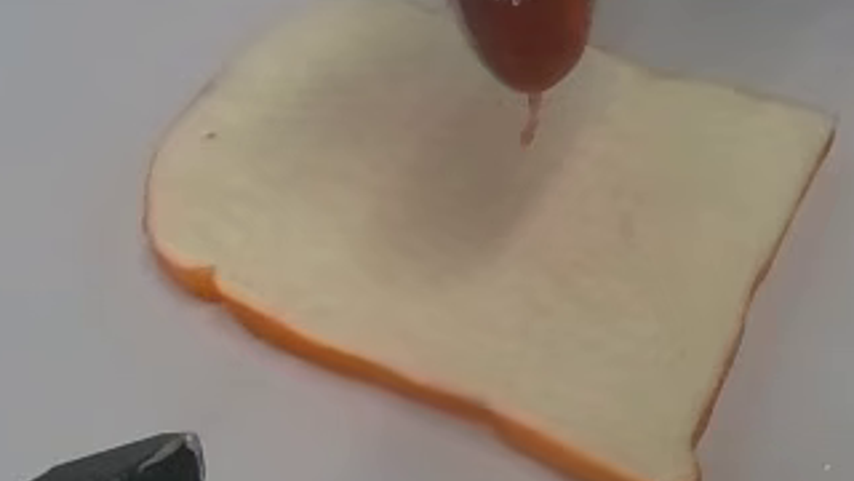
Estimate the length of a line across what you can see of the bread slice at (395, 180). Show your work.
Real size: about 13.4 cm
Opposite edges: (192, 101), (742, 316)
Size in pixels = sqrt((742 - 192)^2 + (316 - 101)^2) = 591 px
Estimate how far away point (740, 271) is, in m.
0.215
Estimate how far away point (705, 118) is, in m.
0.242
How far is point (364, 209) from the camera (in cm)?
22.6
